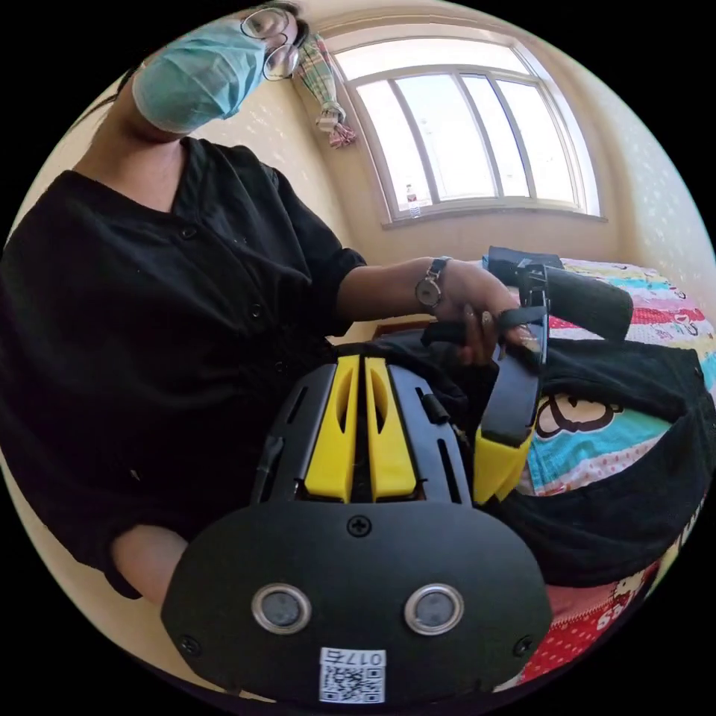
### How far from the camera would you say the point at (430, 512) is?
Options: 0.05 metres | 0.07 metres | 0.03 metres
0.05 metres

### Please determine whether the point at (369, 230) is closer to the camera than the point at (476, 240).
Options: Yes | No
No

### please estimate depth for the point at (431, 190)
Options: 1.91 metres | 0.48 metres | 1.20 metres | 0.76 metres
1.20 metres

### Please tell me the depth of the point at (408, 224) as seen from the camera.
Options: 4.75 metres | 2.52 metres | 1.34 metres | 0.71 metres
1.34 metres

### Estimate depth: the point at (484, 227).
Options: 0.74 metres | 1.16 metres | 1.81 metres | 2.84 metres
1.16 metres

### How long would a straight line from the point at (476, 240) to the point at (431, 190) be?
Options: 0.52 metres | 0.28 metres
0.52 metres

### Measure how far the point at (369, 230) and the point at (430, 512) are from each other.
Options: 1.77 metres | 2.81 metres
1.77 metres

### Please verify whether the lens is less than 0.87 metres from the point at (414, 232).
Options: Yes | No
No

